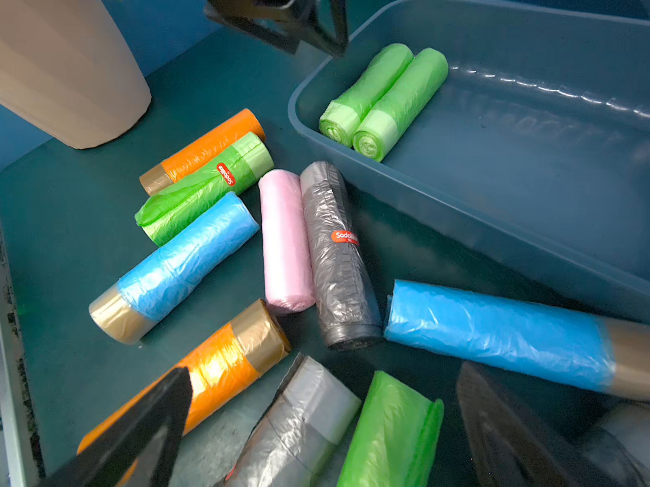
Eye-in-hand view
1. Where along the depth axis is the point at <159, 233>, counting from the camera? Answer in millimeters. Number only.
267
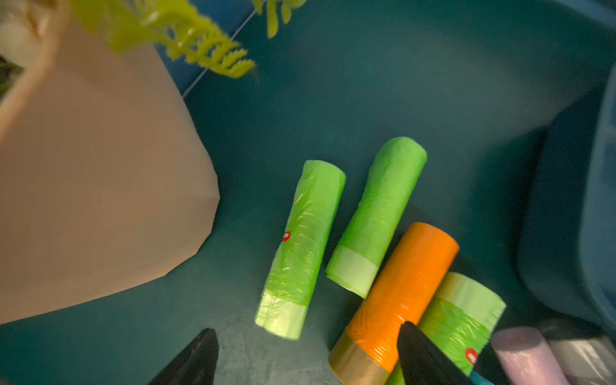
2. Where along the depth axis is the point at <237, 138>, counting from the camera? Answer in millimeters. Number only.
252
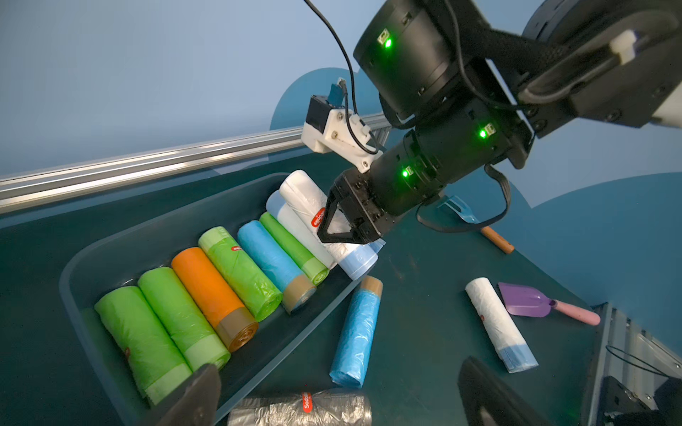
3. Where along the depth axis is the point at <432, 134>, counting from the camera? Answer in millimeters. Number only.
168
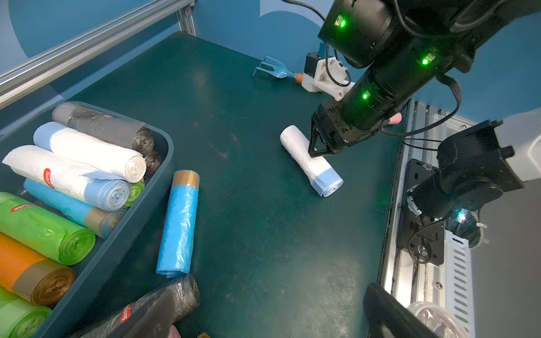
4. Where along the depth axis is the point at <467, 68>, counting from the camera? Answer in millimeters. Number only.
175
